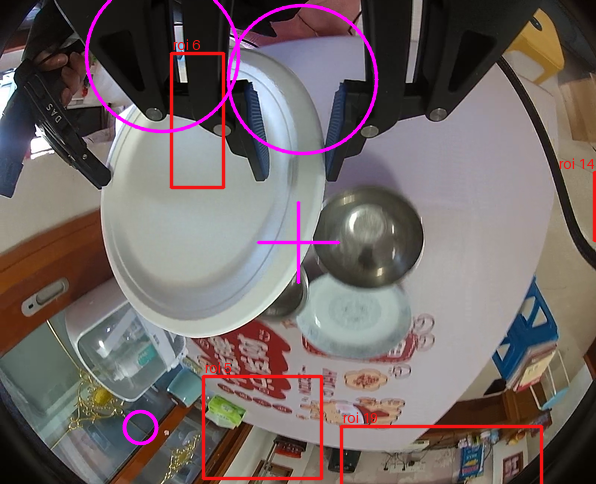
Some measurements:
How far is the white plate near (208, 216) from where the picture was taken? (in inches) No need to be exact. 7 inches
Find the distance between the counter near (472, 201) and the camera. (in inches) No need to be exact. 10 inches
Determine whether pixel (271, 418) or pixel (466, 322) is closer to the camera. pixel (466, 322)
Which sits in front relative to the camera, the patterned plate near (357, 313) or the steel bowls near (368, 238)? the steel bowls
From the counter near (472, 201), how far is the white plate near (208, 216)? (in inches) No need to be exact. 13 inches
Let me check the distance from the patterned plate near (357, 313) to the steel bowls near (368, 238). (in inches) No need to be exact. 6 inches
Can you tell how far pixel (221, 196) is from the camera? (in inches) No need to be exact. 6 inches
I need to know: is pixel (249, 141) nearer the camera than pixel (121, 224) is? yep
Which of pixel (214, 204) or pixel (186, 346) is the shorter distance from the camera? pixel (214, 204)
